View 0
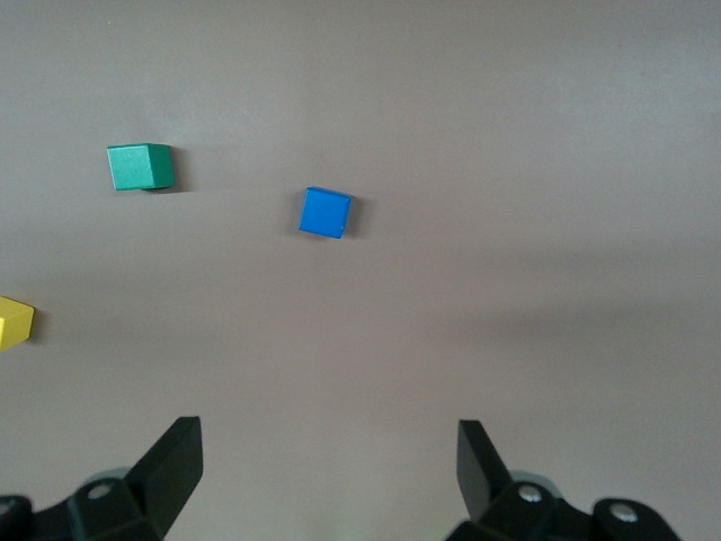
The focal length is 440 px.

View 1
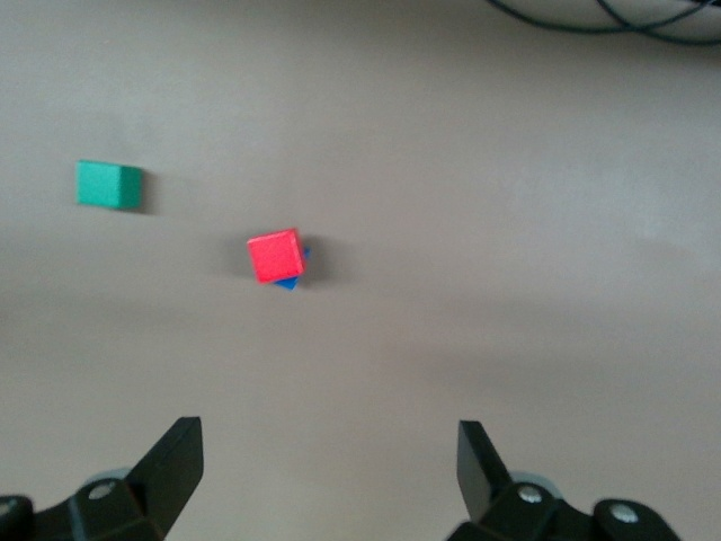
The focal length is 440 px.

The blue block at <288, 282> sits 366 millimetres from the gripper's fingertips.
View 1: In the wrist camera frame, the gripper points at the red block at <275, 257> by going up.
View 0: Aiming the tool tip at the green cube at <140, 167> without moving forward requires 241 millimetres left and 140 millimetres up.
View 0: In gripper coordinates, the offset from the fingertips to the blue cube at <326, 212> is 28 millimetres left, 88 millimetres up and 345 millimetres forward.
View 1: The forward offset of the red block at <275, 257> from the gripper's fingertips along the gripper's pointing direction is 322 millimetres.
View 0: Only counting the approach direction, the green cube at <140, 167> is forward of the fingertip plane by 353 millimetres.
